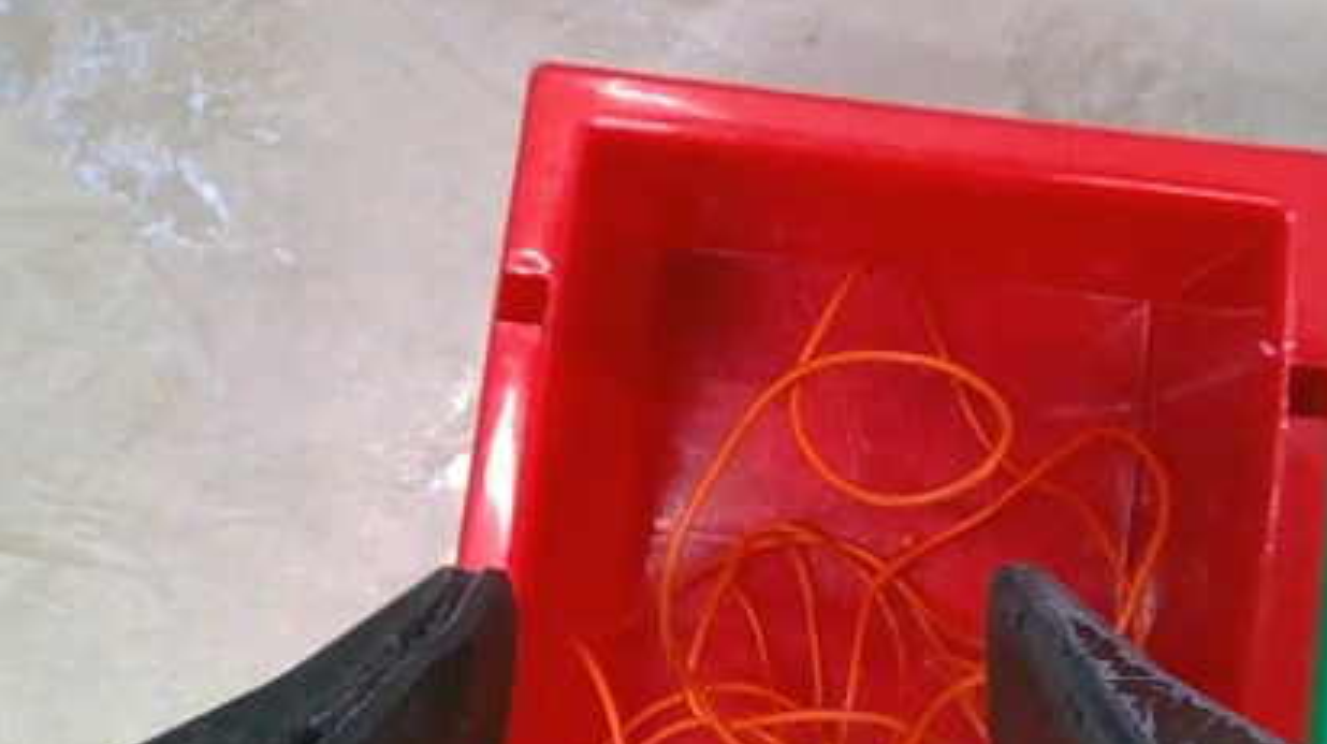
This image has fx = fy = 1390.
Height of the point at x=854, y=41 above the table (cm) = 0.0
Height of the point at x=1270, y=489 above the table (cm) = 7.7
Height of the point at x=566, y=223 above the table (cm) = 7.9
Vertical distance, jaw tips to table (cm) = 12.2
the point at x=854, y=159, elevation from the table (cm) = 7.7
